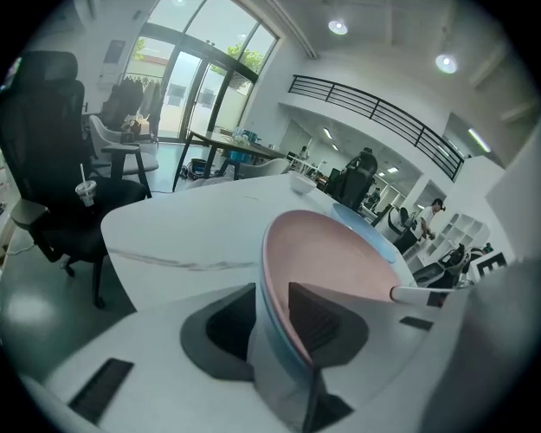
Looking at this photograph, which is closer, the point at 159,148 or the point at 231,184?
the point at 231,184

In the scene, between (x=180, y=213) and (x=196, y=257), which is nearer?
(x=196, y=257)

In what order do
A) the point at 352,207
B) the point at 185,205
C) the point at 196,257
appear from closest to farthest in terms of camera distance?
the point at 196,257, the point at 185,205, the point at 352,207

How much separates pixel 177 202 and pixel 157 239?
2.80 inches

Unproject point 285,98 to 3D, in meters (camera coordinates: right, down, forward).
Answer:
(0.544, -4.328, 3.834)

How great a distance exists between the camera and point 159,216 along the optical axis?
5.08 inches

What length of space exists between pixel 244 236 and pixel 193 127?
4221 millimetres

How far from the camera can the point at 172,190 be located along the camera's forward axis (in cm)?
131.7

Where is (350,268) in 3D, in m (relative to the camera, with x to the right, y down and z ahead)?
(0.105, 0.068, 0.149)

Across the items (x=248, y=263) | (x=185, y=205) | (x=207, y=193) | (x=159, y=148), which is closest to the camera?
(x=248, y=263)

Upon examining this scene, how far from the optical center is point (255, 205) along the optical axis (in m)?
0.246

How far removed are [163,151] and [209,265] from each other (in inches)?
131.87

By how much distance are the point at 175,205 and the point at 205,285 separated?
0.119 metres

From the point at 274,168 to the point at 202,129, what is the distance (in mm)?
3772

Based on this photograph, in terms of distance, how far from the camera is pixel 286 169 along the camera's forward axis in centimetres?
66.9

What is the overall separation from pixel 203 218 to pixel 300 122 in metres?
7.008

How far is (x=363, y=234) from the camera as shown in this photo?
1.290ft

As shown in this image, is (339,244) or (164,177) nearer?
(339,244)

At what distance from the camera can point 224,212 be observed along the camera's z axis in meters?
0.192

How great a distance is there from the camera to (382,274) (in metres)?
0.138

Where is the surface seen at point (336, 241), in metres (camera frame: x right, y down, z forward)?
(0.088, 0.033, 0.163)

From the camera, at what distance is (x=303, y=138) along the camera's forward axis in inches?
250.92

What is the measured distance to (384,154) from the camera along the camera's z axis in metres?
3.320
